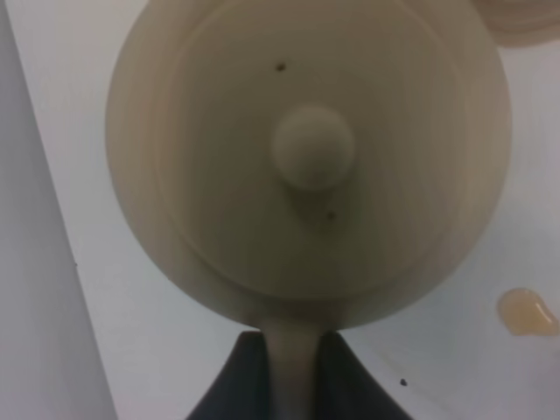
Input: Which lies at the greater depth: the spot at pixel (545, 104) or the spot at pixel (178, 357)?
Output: The spot at pixel (178, 357) is the farther one.
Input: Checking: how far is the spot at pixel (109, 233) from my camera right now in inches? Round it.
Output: It's about 13 inches away.
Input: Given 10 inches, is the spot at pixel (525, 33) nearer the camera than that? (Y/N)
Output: Y
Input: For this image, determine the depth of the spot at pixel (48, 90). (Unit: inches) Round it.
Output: 12 inches from the camera.
